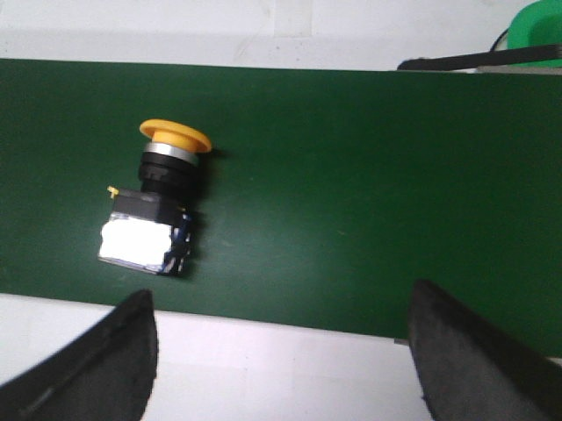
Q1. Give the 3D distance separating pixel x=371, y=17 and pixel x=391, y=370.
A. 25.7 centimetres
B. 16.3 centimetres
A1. A

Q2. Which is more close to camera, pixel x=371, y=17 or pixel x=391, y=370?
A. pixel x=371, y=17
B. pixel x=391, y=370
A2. B

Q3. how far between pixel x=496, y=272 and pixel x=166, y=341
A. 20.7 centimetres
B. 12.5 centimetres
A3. A

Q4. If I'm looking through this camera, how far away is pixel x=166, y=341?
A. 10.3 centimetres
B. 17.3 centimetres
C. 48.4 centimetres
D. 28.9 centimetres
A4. D

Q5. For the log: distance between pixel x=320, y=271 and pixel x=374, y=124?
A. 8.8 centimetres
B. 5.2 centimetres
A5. A

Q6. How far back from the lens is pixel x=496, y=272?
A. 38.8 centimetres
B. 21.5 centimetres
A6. B

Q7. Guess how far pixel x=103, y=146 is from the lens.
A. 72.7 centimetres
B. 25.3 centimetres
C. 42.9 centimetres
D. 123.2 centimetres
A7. B

